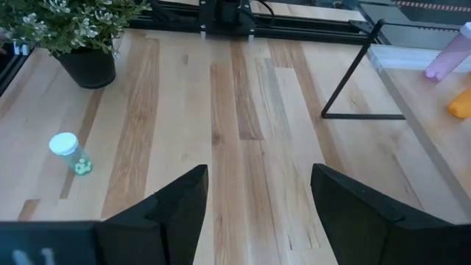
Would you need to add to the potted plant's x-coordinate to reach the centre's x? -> Yes
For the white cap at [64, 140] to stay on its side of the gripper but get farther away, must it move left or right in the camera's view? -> Left
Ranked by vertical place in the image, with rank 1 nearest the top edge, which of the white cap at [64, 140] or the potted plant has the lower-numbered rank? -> The potted plant
